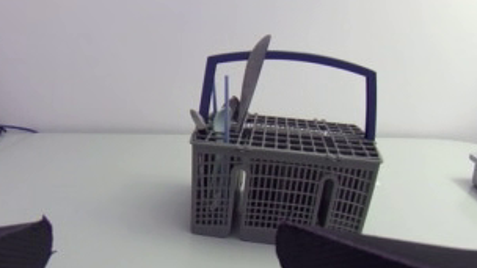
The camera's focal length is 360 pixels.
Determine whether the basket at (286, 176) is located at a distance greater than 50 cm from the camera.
No
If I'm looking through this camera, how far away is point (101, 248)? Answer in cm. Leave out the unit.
36.8
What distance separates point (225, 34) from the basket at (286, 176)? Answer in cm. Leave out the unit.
46.6
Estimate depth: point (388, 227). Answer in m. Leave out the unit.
0.462
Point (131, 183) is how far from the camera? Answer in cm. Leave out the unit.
53.6
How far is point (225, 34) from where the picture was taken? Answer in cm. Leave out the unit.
76.2
